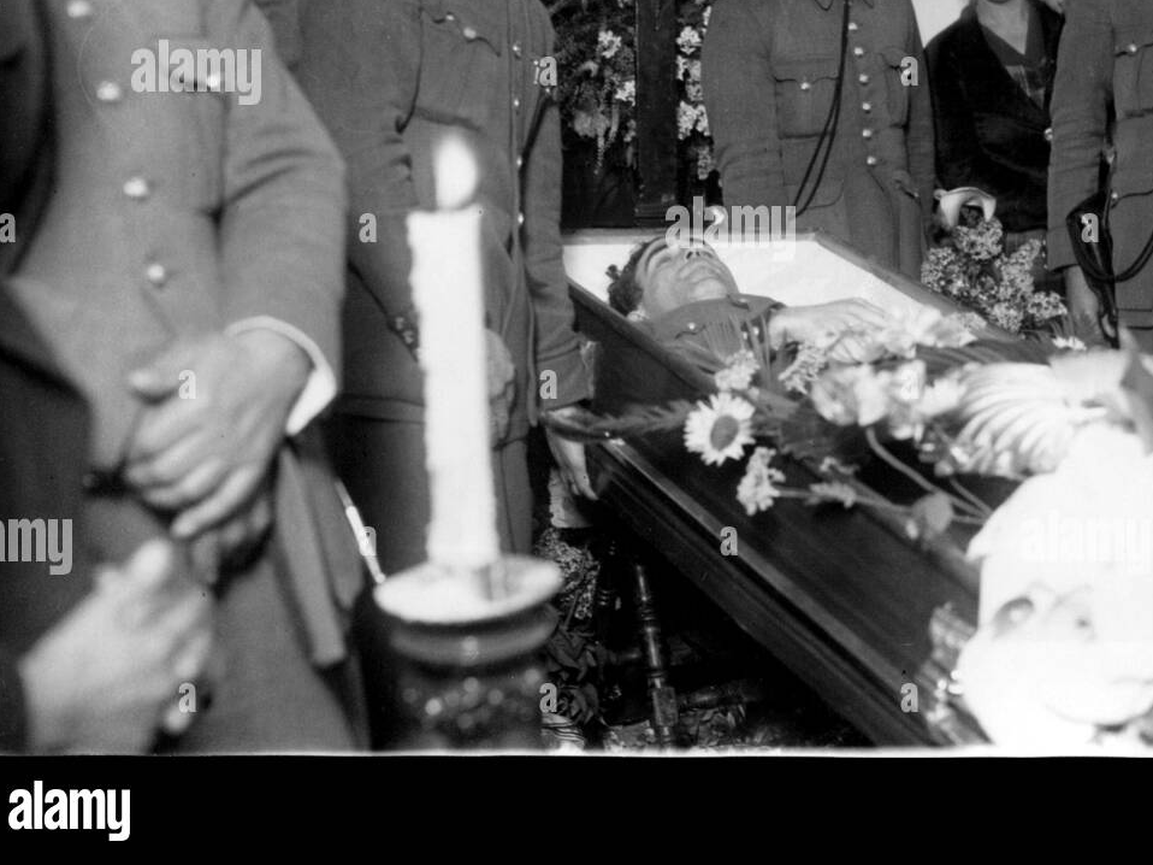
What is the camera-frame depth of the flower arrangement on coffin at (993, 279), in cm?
338.9
